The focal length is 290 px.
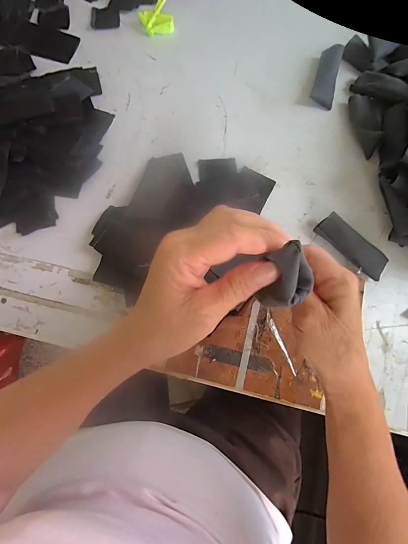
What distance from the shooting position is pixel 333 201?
42.8cm

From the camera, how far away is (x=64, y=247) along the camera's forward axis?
1.306ft

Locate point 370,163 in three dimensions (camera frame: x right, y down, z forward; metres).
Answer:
(0.256, -0.167, 0.441)

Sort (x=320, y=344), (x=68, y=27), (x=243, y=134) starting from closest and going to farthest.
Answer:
(x=320, y=344) → (x=243, y=134) → (x=68, y=27)

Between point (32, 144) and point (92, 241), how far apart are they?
179mm

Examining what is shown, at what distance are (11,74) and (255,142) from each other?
1.301 ft

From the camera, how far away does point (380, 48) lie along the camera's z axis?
457mm

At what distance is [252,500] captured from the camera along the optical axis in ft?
1.078

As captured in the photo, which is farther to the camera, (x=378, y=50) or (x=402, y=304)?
(x=378, y=50)

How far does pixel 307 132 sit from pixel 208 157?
0.163 m

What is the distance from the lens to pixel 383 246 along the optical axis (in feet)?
1.336

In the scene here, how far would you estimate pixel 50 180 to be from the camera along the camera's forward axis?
418 millimetres

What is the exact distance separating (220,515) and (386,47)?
682mm

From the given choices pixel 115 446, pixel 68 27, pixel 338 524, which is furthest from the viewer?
pixel 68 27

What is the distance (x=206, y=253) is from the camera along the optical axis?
16.1 centimetres

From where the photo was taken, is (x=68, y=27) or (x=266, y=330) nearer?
(x=266, y=330)

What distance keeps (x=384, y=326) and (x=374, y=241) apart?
0.391 feet

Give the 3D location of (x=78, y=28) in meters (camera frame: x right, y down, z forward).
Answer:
(-0.222, -0.430, 0.506)

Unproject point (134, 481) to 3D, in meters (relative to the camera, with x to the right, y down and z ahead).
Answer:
(-0.069, 0.206, 0.281)

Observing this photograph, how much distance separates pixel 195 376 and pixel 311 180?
0.330 metres

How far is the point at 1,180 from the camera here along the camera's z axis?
1.355ft

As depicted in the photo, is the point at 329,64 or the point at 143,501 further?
the point at 329,64

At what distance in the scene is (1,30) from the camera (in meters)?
0.500
